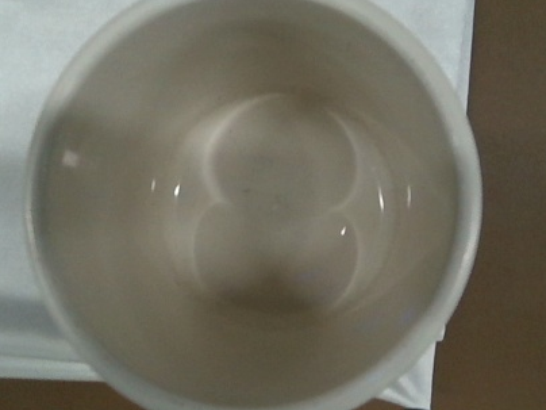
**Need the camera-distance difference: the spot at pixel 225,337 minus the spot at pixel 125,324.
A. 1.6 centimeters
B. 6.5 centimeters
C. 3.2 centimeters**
C.

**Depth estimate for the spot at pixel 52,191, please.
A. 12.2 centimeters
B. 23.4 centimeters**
A.

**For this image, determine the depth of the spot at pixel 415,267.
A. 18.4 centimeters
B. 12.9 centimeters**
B.

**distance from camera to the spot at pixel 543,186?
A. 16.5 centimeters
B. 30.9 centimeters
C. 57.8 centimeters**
B.

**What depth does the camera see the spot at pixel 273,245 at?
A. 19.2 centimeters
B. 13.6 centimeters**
A.

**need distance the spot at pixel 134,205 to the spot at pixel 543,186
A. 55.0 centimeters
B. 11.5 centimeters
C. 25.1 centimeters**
C.

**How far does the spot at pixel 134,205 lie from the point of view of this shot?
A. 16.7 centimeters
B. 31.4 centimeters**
A.

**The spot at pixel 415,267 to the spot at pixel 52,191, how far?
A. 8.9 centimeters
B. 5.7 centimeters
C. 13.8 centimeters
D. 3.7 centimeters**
A.

